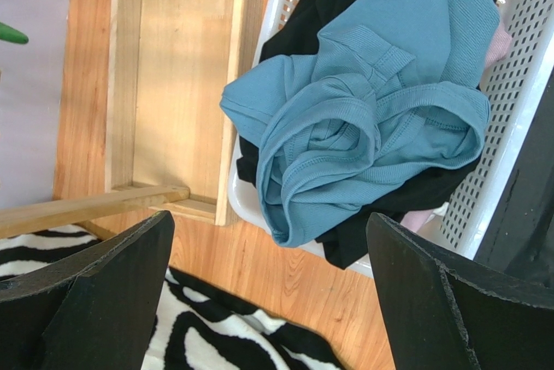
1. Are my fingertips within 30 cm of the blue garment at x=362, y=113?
Yes
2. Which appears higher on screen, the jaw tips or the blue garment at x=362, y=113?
The blue garment at x=362, y=113
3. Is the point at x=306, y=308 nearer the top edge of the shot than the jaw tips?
No
